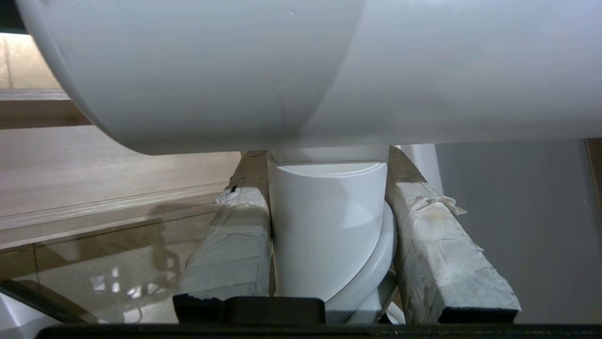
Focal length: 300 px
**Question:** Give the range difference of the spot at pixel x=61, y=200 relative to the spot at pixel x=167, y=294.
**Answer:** -28.8 centimetres

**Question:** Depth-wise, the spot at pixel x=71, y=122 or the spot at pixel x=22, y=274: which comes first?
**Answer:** The spot at pixel x=71, y=122

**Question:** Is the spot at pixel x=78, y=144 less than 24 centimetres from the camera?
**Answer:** Nope

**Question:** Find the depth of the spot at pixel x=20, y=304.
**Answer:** 51.4 centimetres

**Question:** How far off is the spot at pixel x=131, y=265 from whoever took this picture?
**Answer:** 79.5 centimetres

